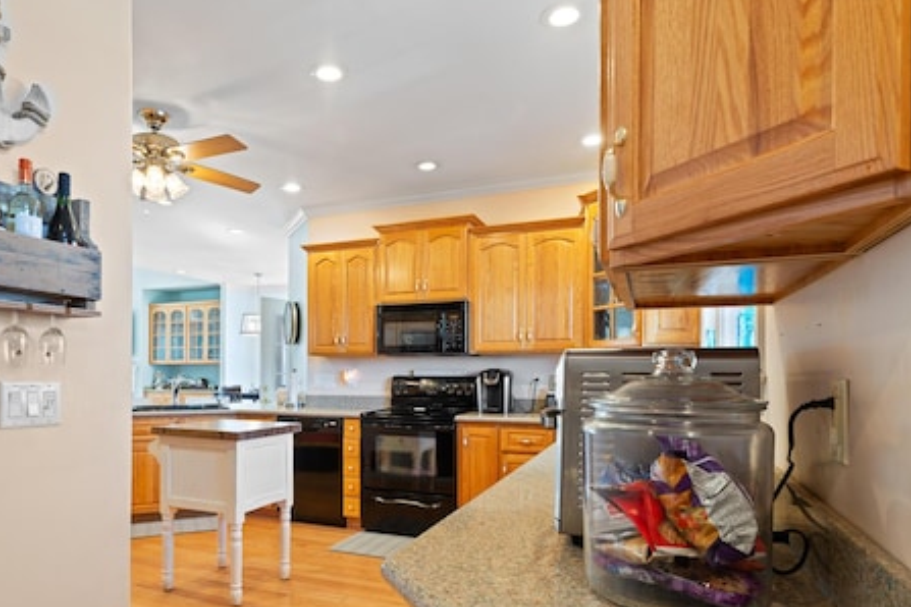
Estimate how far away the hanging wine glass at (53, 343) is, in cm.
154.9
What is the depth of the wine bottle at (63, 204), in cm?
151.0
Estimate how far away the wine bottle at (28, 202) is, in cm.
142.1
